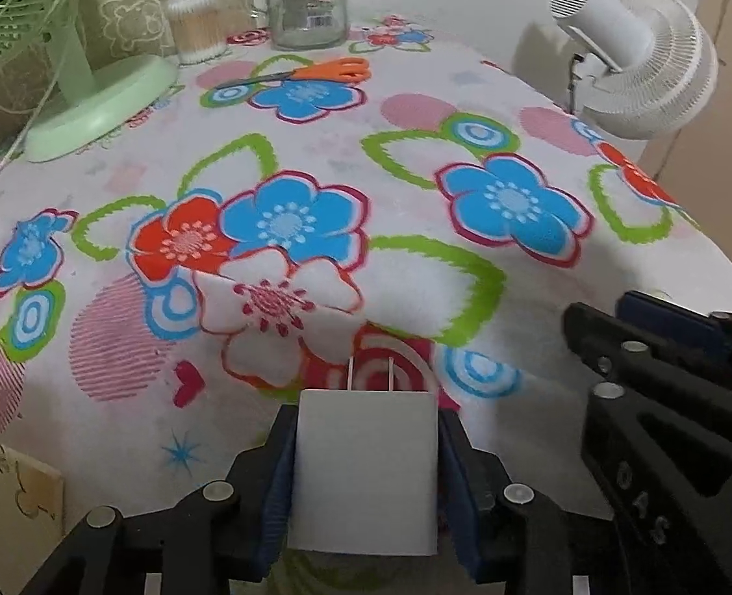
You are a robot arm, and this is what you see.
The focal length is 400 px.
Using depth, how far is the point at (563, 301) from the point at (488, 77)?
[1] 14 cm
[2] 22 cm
[2] 22 cm

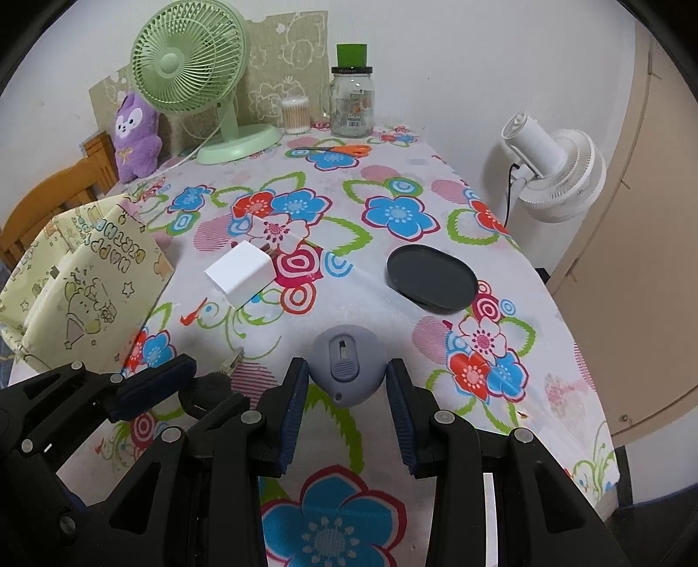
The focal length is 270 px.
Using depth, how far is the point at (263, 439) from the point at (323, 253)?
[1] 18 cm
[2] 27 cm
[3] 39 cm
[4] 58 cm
[1] 18 cm

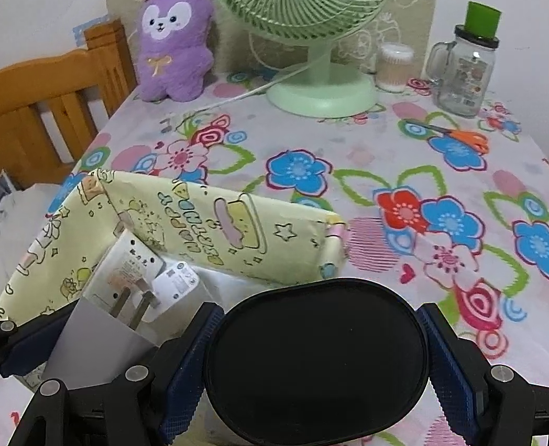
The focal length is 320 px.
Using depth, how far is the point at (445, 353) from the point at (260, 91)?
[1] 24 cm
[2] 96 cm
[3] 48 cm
[3] 48 cm

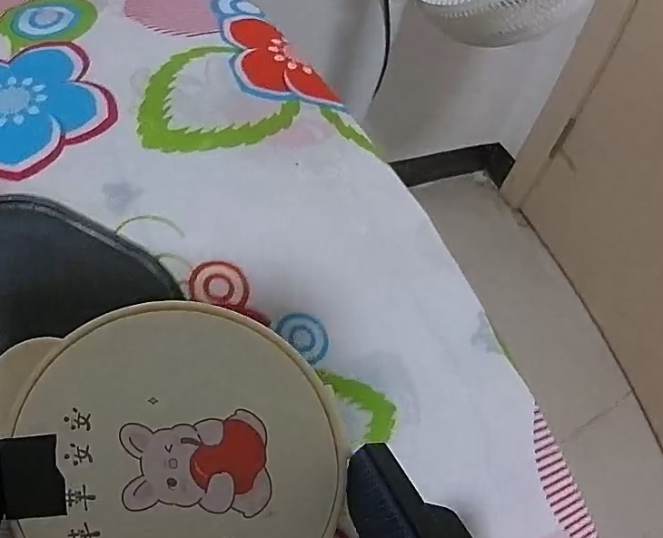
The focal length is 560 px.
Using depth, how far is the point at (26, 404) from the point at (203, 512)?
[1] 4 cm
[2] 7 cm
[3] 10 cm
[1] 4 cm

